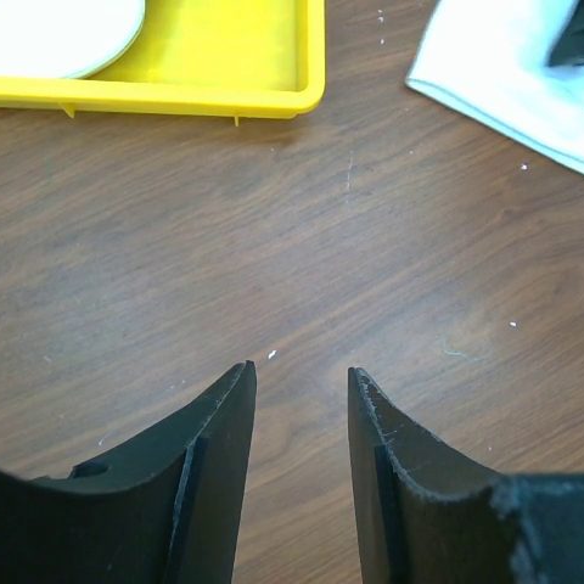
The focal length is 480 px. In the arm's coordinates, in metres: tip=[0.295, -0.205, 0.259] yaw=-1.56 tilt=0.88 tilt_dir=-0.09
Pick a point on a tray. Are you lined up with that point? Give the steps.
Tray: at (236, 60)
Where the gripper would land if it went straight down: (277, 335)
Error right in the picture: about -0.035 m
Error up in the picture: about 0.225 m
Picture right, in the arm's axes = (cos(yaw), sin(yaw)) = (cos(-1.56), sin(-1.56)) = (0.011, -1.000)
Picture up, in the arm's axes = (-sin(yaw), cos(yaw)) = (1.000, 0.011)
Move = error right * picture right + error up * picture up = -0.035 * (0.011, -1.000) + 0.225 * (1.000, 0.011) = (0.225, 0.037) m
Goal = tip + move = (0.295, -0.205) + (0.225, 0.037) = (0.520, -0.168) m
Length of the move = sqrt(0.225^2 + 0.037^2) = 0.228 m
Lined up (within 0.02 m)? 0.228 >= 0.02, so no
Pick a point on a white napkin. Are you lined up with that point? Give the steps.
White napkin: at (479, 63)
Where the gripper would land if it went straight down: (277, 335)
Error right in the picture: about 0.175 m
Error up in the picture: about 0.237 m
Picture right, in the arm's axes = (cos(yaw), sin(yaw)) = (cos(-1.56), sin(-1.56)) = (0.011, -1.000)
Picture up, in the arm's axes = (-sin(yaw), cos(yaw)) = (1.000, 0.011)
Move = error right * picture right + error up * picture up = 0.175 * (0.011, -1.000) + 0.237 * (1.000, 0.011) = (0.239, -0.172) m
Goal = tip + move = (0.295, -0.205) + (0.239, -0.172) = (0.534, -0.377) m
Length of the move = sqrt(0.239^2 + (-0.172)^2) = 0.294 m
Lined up (within 0.02 m)? 0.294 >= 0.02, so no
